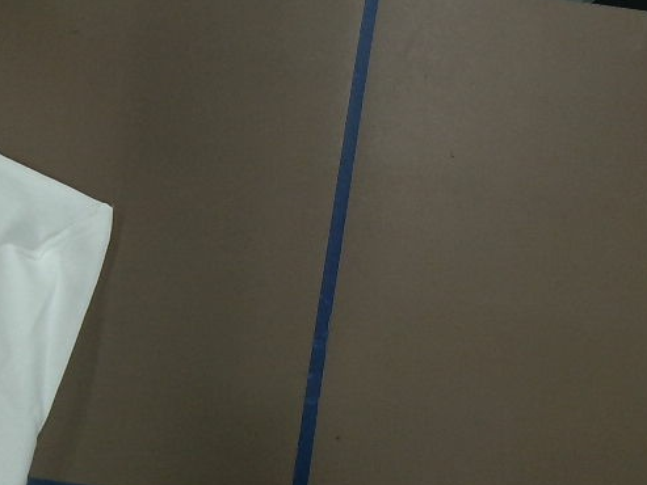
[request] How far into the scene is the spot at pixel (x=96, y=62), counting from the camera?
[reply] About 45 cm
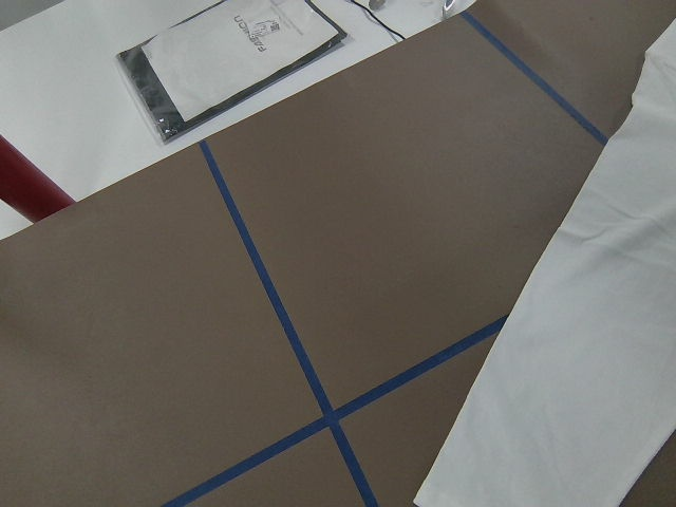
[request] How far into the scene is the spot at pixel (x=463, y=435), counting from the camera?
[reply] About 43 cm
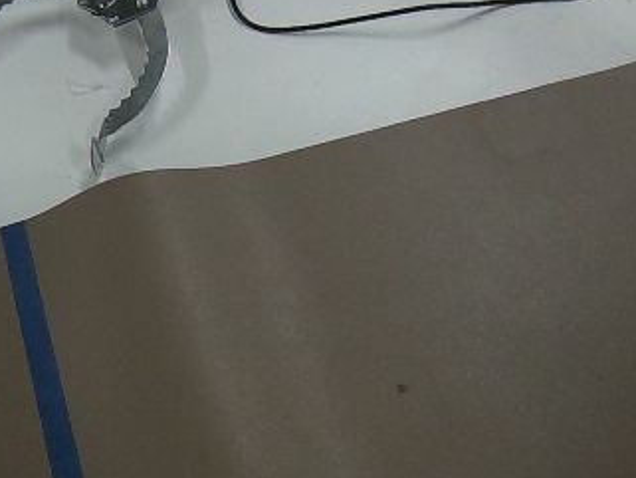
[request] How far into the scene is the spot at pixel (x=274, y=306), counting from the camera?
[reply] About 35 cm
